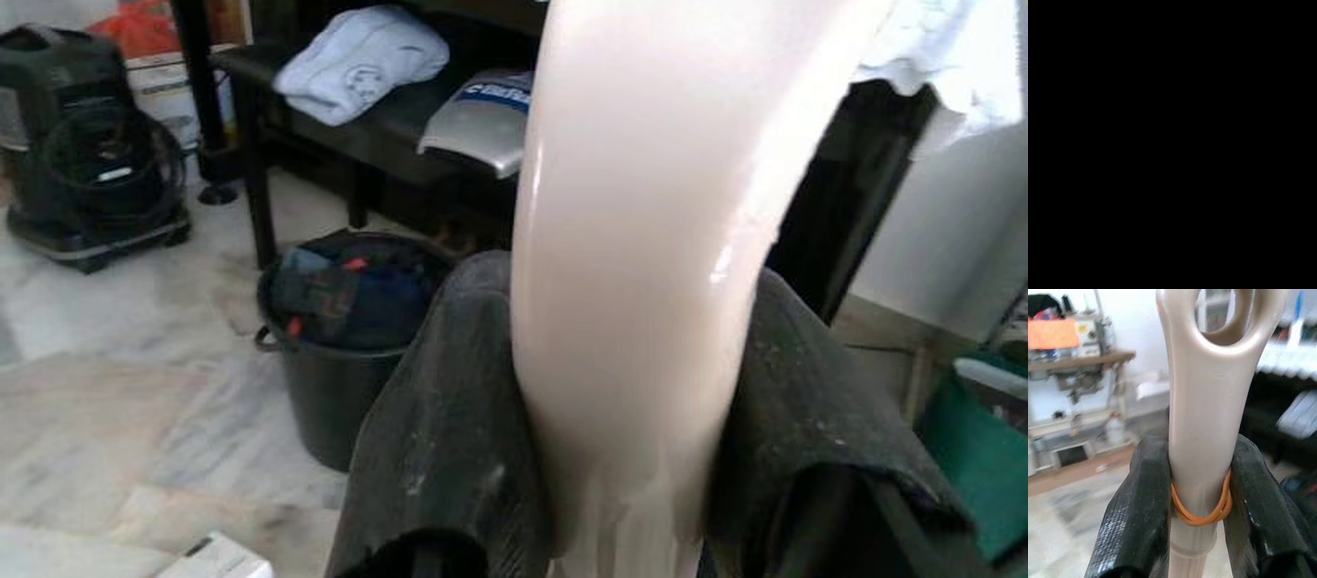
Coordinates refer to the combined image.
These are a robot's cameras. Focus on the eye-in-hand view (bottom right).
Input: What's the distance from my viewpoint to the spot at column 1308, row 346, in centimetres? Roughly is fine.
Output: 100 centimetres
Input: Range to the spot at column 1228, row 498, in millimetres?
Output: 72 millimetres
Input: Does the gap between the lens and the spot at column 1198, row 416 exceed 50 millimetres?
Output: yes
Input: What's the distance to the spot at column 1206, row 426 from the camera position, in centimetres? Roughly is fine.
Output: 7 centimetres
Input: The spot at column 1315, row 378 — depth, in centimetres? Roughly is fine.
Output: 94 centimetres
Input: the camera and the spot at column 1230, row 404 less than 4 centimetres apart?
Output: no
